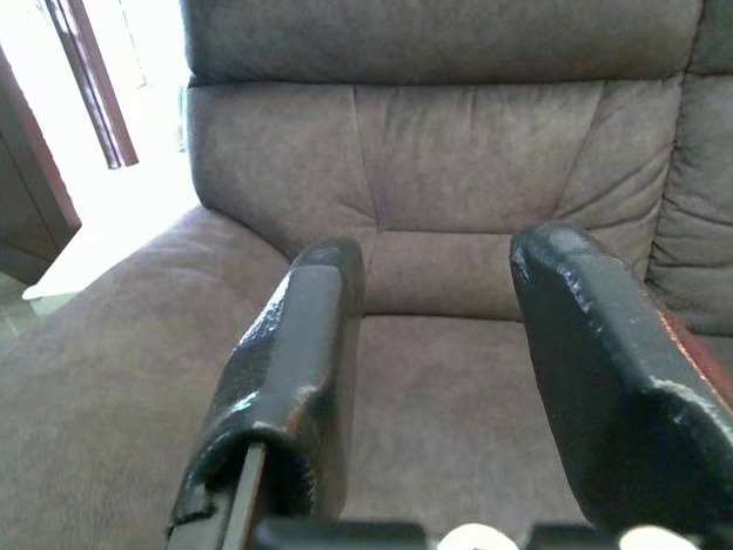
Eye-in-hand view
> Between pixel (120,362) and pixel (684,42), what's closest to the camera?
pixel (120,362)
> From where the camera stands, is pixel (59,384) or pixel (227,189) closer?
pixel (59,384)
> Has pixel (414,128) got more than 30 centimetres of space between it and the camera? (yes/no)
yes
